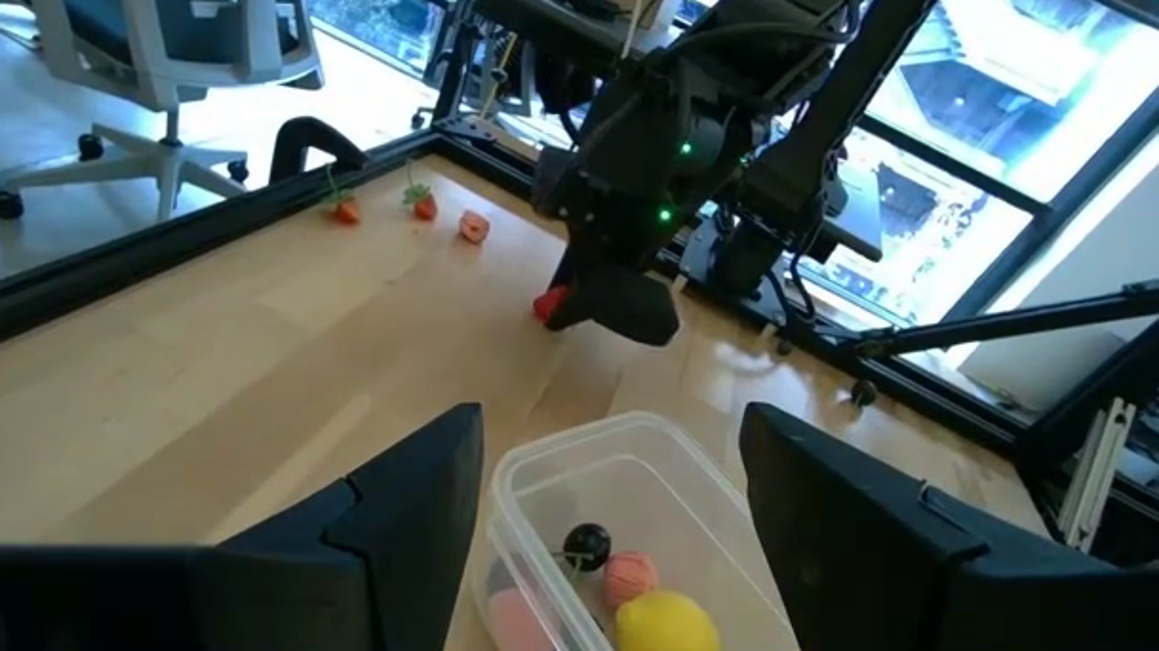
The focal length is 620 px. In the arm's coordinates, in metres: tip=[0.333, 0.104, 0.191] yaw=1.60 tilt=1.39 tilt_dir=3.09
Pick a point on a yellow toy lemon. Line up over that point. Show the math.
Yellow toy lemon: pixel (667, 627)
Going straight down, the gripper lands: below the image
Gap right in the image ~ 0.114 m
Gap up in the image ~ 0.086 m
Image right, in the arm's axes = (cos(yaw), sin(yaw)) = (cos(1.60), sin(1.60)) = (-0.029, 1.000)
Image up, in the arm's axes = (-sin(yaw), cos(yaw)) = (-1.000, -0.029)
Move = gap right * image right + gap up * image up = 0.114 * (-0.029, 1.000) + 0.086 * (-1.000, -0.029) = (-0.089, 0.112) m
New position = tip + move = (0.333, 0.104) + (-0.089, 0.112) = (0.244, 0.216) m
Distance to move = sqrt((-0.089)**2 + 0.112**2) = 0.143 m
Lined up before moving (within 0.02 m)? 0.143 >= 0.02, so no
